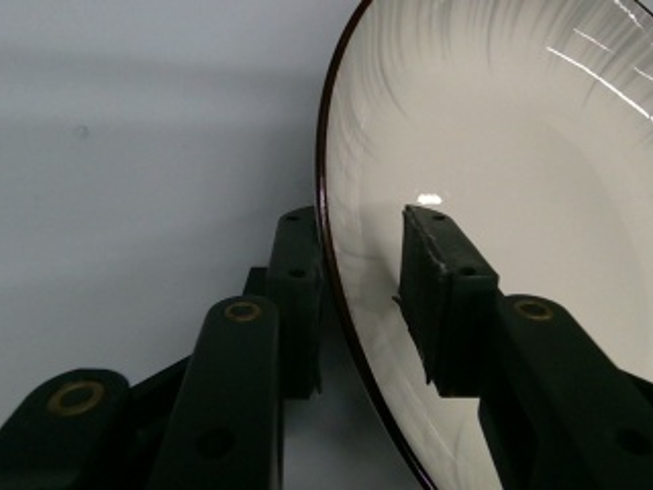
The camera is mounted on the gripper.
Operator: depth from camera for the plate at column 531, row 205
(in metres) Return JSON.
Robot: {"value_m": 0.140}
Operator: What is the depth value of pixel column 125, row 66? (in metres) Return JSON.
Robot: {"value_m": 0.108}
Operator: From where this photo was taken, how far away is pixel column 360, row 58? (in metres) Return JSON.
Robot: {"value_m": 0.102}
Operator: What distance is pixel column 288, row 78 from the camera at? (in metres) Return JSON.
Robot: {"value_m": 0.126}
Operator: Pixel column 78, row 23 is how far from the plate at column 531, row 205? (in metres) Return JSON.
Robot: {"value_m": 0.136}
